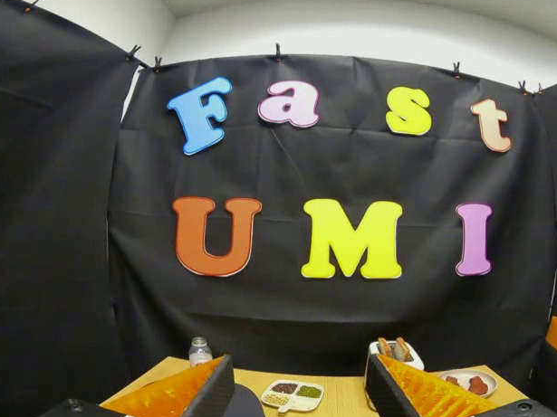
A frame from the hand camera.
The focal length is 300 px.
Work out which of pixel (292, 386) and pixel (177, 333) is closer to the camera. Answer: pixel (292, 386)
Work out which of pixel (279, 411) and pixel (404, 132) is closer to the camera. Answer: pixel (279, 411)
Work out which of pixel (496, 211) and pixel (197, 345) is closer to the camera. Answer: pixel (197, 345)
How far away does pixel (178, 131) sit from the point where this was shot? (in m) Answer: 1.037
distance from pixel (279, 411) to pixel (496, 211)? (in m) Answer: 1.015
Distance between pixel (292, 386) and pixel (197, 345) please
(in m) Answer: 0.296
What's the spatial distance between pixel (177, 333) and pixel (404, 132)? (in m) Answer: 1.142
